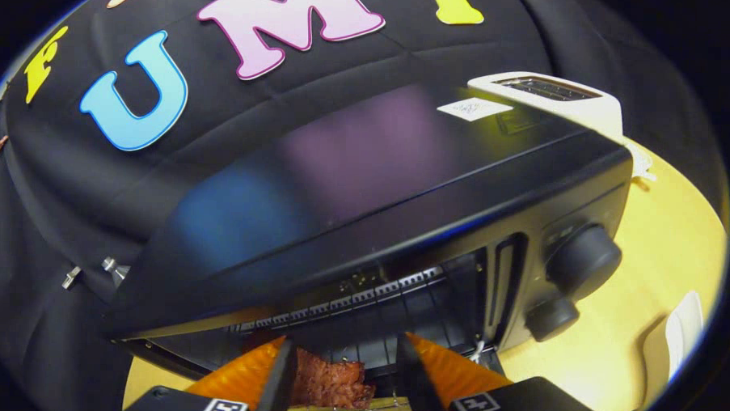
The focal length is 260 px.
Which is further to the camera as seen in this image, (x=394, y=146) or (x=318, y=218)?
(x=394, y=146)

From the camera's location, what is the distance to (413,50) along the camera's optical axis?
51.1cm

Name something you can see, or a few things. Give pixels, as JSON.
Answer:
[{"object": "pale wooden worktop", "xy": [656, 270]}, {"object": "small white sticker", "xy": [474, 108]}]

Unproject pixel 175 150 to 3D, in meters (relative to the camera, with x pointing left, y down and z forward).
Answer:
(0.463, -0.174, 0.524)

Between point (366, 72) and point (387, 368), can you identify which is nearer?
point (387, 368)

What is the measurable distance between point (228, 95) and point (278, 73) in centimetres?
12.6

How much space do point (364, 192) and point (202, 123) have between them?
59.6 cm

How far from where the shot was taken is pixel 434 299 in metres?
0.222

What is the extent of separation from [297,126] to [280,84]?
0.122 m

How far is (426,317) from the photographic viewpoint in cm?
21.1

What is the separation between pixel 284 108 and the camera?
0.540 m

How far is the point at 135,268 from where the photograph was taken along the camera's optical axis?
5.92 inches

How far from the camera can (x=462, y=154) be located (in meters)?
0.105

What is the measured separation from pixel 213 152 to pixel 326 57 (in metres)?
0.367

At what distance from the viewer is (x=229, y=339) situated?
0.214m

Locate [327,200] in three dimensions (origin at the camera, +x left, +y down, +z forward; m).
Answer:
(0.016, -0.003, 0.112)

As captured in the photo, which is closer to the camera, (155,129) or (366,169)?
(366,169)

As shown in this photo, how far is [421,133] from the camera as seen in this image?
13.5 centimetres
